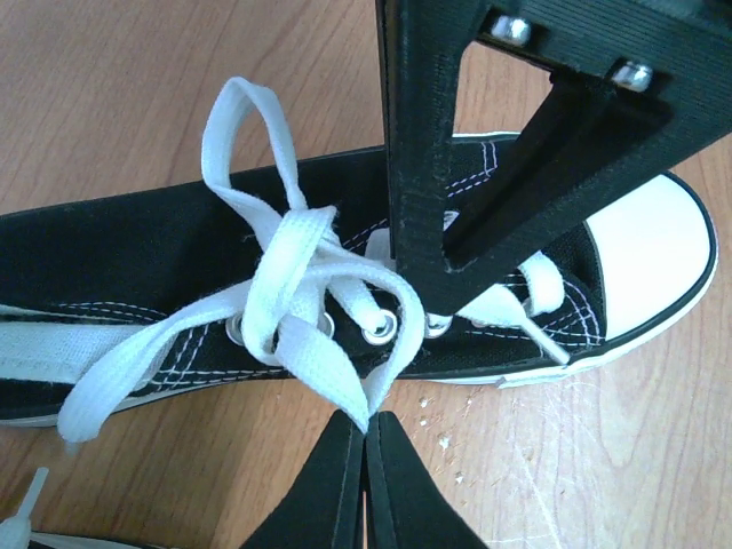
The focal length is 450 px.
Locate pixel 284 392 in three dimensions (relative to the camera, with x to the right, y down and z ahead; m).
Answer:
(-0.027, 0.040, 0.154)

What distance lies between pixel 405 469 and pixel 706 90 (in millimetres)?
75

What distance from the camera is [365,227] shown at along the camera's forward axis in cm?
14.4

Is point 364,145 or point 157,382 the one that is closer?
point 157,382

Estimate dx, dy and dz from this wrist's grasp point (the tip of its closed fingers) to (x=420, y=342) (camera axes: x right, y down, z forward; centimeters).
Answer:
(1.3, -2.0, 0.6)

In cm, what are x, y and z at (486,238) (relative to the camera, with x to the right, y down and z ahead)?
(2.8, -0.9, 9.9)

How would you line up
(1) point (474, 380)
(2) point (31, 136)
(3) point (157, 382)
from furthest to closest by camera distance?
1. (2) point (31, 136)
2. (1) point (474, 380)
3. (3) point (157, 382)

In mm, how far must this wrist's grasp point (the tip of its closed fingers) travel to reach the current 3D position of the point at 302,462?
63

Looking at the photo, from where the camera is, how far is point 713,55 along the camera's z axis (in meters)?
0.065

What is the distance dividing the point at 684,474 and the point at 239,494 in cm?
15.8

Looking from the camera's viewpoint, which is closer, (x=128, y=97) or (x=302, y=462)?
(x=302, y=462)

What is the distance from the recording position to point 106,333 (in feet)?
0.384

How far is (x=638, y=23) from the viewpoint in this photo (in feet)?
0.204

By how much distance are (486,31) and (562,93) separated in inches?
1.88

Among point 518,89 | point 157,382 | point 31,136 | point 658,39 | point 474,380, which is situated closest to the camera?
point 658,39

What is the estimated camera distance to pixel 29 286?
0.398ft

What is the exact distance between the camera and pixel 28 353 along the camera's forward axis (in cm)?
11.0

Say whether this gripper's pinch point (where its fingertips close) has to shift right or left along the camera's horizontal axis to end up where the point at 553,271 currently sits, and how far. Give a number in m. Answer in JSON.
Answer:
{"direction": "right", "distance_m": 0.052}

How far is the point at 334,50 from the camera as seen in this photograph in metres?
0.197

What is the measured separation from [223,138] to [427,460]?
12.3 centimetres

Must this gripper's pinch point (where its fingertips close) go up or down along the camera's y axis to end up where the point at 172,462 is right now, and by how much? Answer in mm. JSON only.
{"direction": "down", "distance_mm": 26}

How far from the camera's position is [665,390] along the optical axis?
0.557 ft

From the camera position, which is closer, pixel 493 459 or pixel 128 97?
pixel 493 459

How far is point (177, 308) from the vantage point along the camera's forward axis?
5.04 inches

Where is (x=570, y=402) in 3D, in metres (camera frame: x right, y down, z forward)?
(0.077, 0.046, 0.164)

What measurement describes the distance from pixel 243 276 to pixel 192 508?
7.6cm
